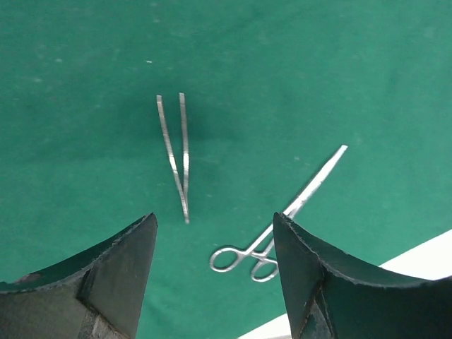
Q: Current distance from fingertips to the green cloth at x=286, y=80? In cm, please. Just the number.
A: 10.1
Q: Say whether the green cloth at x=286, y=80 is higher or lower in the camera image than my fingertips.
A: higher
